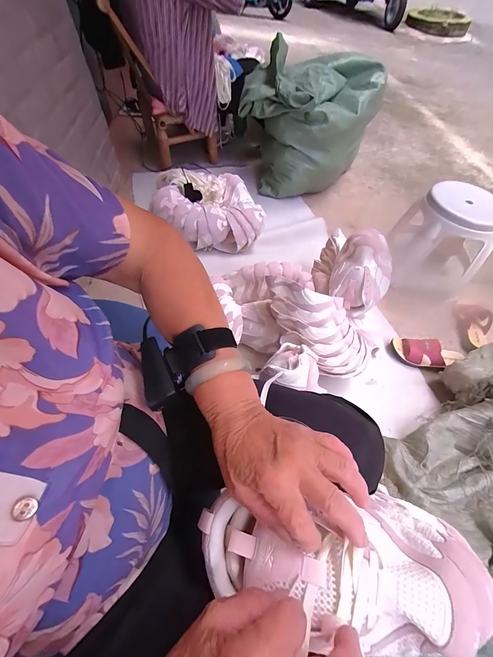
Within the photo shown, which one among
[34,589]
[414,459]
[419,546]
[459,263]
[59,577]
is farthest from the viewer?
[459,263]

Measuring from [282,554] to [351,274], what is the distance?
67.2cm

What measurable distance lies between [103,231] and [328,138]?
3.869 ft

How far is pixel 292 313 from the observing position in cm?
70.7

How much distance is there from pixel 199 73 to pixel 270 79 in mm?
276

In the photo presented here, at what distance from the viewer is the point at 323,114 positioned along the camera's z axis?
3.444ft

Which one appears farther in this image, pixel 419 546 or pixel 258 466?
pixel 419 546

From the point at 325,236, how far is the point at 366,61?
0.73 metres

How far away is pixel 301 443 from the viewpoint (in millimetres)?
230

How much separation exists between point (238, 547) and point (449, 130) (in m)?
2.64

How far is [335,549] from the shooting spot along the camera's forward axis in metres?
0.23

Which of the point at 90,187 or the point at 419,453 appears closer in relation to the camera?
the point at 90,187

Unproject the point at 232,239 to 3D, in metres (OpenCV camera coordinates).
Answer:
(-0.052, -0.332, 1.050)

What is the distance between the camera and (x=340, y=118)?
113.9 centimetres

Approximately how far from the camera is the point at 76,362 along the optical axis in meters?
0.20

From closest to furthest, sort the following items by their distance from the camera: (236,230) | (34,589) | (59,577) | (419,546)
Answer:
(34,589)
(59,577)
(419,546)
(236,230)

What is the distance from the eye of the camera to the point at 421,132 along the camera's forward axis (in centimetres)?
197.3

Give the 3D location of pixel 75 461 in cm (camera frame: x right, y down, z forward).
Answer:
(-11.8, 9.2, 19.4)

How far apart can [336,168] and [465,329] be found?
0.79 m

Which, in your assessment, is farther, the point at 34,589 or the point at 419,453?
the point at 419,453

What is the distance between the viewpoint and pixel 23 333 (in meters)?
0.17

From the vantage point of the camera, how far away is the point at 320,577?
216mm

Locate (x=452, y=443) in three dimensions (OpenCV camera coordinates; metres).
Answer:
(0.518, 0.288, 0.710)
